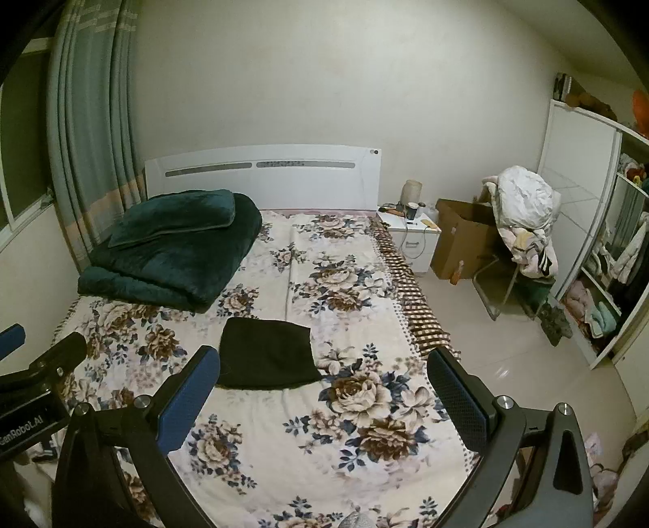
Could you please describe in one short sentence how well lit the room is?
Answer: The room is fairly well lit, with most things easy to see.
What depth does the camera see the cardboard box at (x=463, y=240) at (centimeters)? Tell me briefly.
Answer: Its depth is about 162 cm.
distance from the nightstand at (x=410, y=236) to the cardboard box at (x=463, y=240) (centimeters)? Tell me briefly.
Answer: Around 44 cm.
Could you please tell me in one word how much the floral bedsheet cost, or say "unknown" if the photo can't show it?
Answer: Unknown
What depth does the camera see pixel (x=253, y=182) at (centimeters)? Tell me briefly.
Answer: Close to 153 cm.
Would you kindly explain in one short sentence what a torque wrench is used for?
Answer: A torque wrench is used to tighten bolts or nuts to a specific torque.
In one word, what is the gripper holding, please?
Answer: Nothing
Checking: how far is the nightstand at (x=410, y=236) from my camera right now (centimeters)? Tell me briefly.
Answer: Approximately 159 cm.
